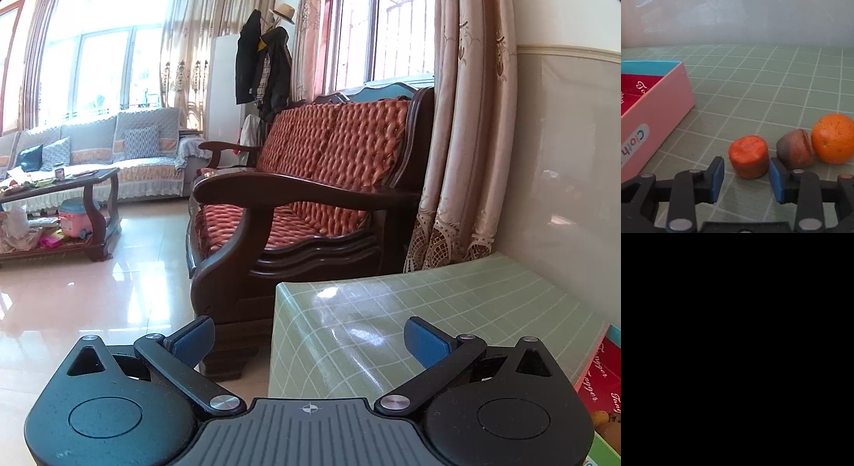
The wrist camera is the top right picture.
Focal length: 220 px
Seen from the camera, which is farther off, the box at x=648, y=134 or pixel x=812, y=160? the box at x=648, y=134
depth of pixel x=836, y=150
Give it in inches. 5.7 in
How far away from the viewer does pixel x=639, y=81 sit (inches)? 11.2 in
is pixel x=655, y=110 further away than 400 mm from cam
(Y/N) N
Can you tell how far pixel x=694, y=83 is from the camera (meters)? 0.307 m
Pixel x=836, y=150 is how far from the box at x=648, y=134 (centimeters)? 16.4 cm
